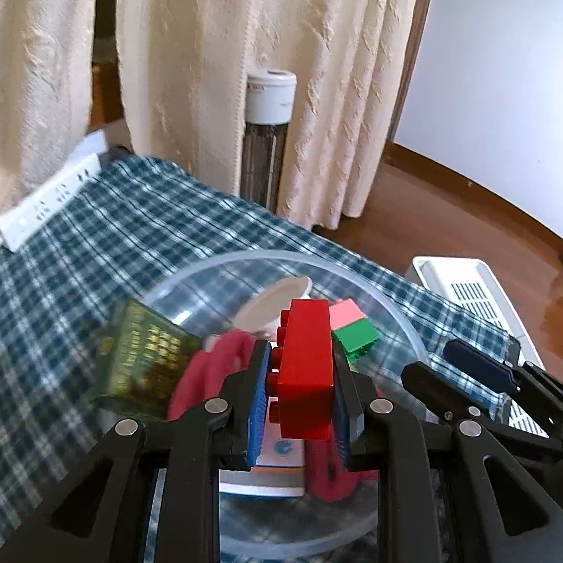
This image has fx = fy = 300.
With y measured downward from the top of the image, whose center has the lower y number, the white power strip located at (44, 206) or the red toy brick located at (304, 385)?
The white power strip

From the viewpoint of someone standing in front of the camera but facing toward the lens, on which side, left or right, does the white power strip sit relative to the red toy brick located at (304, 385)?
Right

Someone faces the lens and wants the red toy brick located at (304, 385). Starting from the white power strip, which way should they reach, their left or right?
Left

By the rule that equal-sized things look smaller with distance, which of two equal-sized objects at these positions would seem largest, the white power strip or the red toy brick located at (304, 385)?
The red toy brick

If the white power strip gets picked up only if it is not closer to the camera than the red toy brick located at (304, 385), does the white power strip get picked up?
Yes

